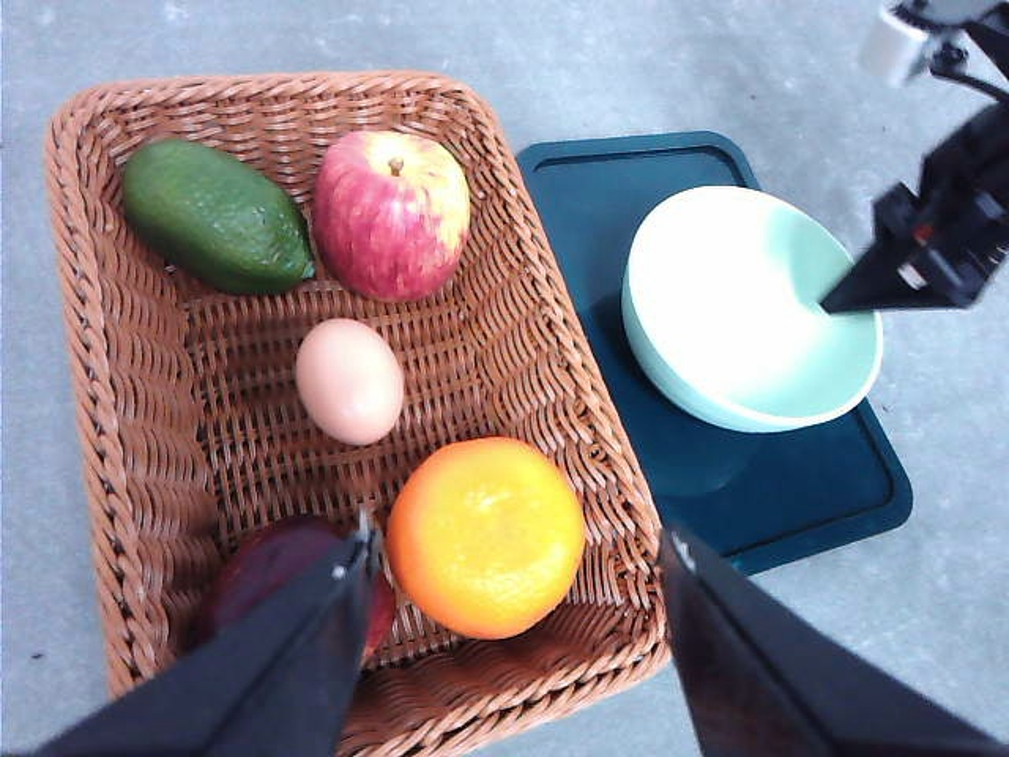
Scanning the photo bottom row first and moving up, which gets encountered earlier, the green avocado or the egg seen at [349, 374]?
the egg
If the wrist camera rolled 180 degrees about its lens axis, on which side of the green avocado would the red apple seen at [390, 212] appear, right or left?
left
After exchanging the two side halves of this picture, would the right half contain the green avocado?
yes
